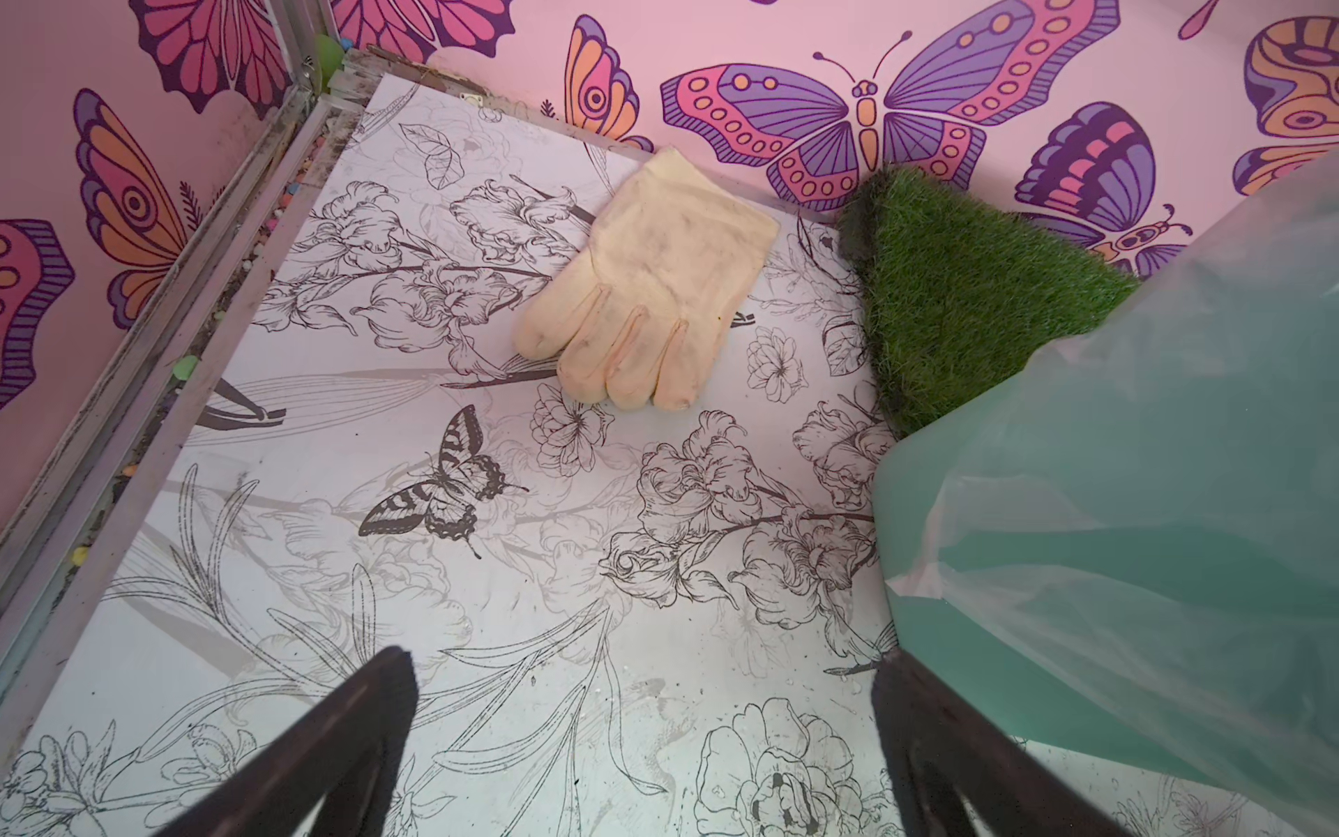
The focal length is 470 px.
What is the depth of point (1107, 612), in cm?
17.4
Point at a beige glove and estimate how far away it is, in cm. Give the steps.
Pixel: (639, 306)
Endpoints: (586, 247), (723, 343)
Apparent size = sqrt((723 - 586)^2 + (343 - 247)^2) = 167 px
True size: about 12.7 cm
Distance from the camera = focal length * true size / apparent size = 470 * 12.7 / 167 = 35.7 cm
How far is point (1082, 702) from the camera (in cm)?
20.9
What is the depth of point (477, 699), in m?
0.249
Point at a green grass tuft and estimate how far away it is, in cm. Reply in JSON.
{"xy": [978, 286], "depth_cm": 43.6}
